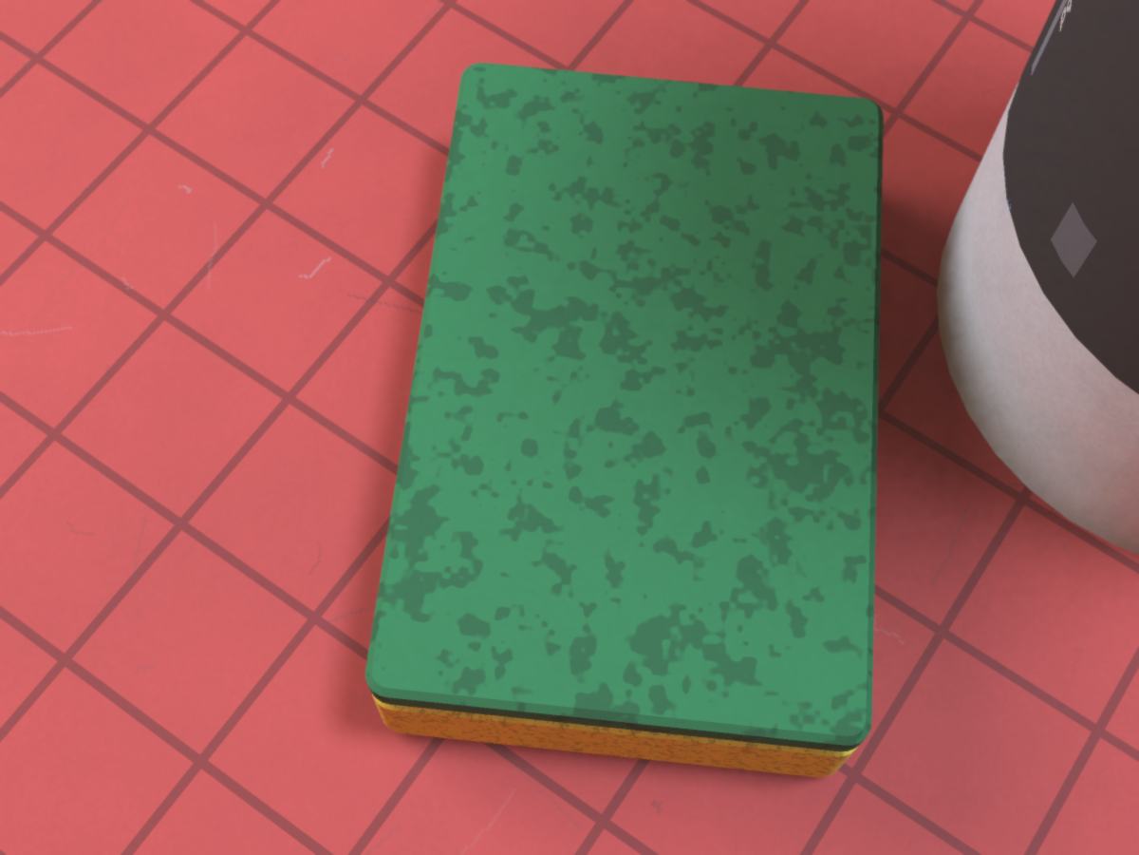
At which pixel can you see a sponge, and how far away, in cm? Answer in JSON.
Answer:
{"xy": [643, 427], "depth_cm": 21.5}

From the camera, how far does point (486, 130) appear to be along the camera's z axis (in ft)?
0.772

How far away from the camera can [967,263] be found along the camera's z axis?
23.3cm

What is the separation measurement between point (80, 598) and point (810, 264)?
0.122 meters

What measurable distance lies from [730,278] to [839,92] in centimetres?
6.3

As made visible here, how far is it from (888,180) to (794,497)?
3.03 inches

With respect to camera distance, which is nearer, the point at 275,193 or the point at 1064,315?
the point at 1064,315

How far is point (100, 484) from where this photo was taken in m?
0.236

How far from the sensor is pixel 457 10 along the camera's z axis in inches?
10.83

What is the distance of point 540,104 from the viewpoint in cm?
23.7

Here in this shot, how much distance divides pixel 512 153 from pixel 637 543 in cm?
6.7

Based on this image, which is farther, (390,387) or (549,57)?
(549,57)

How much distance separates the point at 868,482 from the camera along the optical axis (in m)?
0.212

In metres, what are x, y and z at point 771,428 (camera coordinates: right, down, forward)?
(0.029, 0.000, 0.215)

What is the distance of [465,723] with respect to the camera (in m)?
0.209

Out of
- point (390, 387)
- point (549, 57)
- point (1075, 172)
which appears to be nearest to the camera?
point (1075, 172)

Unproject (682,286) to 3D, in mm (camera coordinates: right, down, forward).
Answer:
(17, -21, 224)

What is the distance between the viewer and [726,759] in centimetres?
21.3
